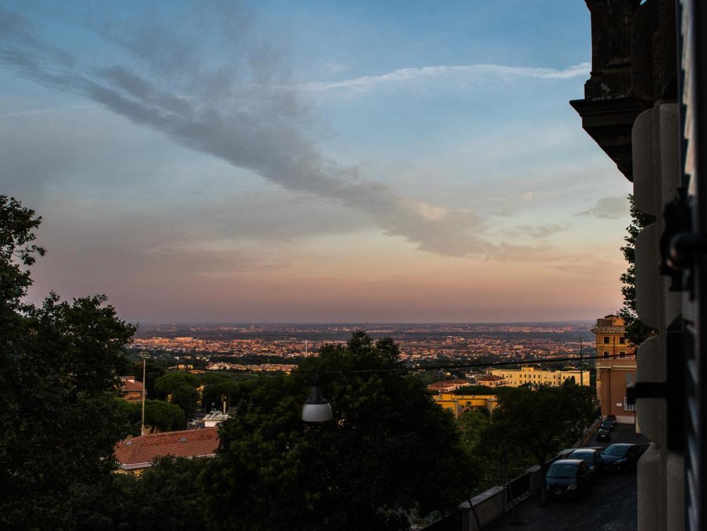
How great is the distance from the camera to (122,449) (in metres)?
45.1

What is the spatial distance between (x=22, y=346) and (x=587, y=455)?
21.0m

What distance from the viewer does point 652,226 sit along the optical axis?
6.96 feet

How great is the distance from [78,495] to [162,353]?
50.3m

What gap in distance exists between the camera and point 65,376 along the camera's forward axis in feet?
51.7

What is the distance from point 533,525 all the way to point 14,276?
15718mm

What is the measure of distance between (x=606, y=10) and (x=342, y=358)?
1704 centimetres

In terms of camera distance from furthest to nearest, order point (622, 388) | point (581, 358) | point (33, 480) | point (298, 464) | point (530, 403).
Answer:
point (622, 388)
point (530, 403)
point (298, 464)
point (33, 480)
point (581, 358)

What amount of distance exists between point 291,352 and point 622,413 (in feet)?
88.8

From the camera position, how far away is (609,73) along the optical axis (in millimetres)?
4107

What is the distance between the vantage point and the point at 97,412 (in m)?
15.3

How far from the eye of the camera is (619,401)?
5312 cm

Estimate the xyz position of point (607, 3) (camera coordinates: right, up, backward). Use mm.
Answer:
(1582, 1628, -4103)

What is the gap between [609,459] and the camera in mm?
27452

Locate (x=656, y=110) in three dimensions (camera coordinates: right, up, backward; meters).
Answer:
(0.96, 0.49, -2.08)

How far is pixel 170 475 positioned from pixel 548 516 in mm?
14215

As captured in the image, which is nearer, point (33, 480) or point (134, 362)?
point (33, 480)

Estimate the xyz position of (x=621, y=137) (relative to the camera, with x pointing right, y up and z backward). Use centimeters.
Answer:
(172, 82, -424)

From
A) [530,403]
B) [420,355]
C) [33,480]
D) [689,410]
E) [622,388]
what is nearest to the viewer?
[689,410]

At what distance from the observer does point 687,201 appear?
93 cm

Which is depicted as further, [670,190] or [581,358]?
[581,358]

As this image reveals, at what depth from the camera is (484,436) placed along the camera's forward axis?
24.6 metres

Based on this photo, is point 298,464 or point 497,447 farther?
point 497,447
